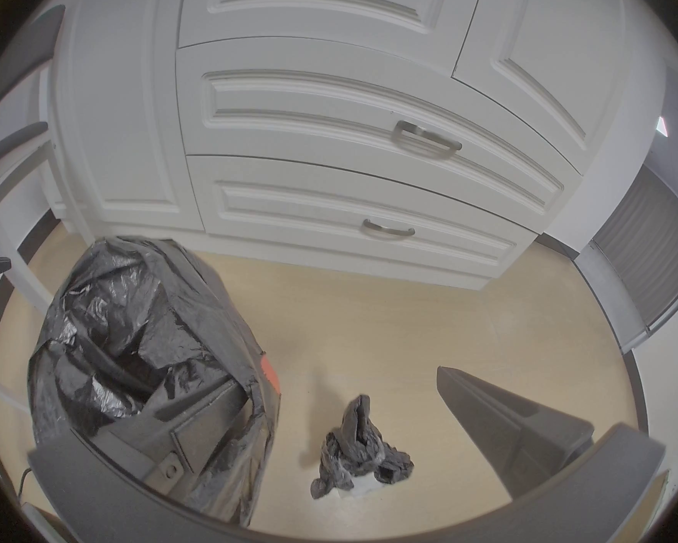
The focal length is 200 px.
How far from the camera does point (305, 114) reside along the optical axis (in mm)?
239

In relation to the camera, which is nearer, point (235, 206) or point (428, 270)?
point (235, 206)

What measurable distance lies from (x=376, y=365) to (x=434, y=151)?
1.302ft

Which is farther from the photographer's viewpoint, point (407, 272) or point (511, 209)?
point (407, 272)

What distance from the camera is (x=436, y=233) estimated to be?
0.395m

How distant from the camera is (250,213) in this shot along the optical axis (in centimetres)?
37.3

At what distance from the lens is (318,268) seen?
50.2 centimetres

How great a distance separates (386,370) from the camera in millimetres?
366

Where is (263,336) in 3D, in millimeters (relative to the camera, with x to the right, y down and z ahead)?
(-147, 127, 365)

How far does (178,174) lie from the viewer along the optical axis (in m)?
0.295

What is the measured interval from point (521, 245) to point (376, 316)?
423mm

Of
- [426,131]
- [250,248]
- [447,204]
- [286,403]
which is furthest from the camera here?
[250,248]

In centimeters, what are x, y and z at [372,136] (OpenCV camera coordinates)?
(4.9, -20.2, 26.1)

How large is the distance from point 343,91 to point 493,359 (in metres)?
0.654

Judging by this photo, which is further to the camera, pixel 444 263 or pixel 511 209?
pixel 444 263

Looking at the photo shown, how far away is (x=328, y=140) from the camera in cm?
26.9

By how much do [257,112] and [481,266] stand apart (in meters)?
0.603

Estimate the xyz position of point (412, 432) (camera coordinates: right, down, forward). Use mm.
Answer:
(134, 295, 289)

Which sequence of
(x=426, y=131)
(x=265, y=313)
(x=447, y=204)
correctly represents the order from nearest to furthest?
(x=426, y=131), (x=447, y=204), (x=265, y=313)

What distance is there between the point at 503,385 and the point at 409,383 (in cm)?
28.4

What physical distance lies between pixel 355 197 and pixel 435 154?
155 millimetres

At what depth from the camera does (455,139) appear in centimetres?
24.8

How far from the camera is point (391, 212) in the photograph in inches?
14.39
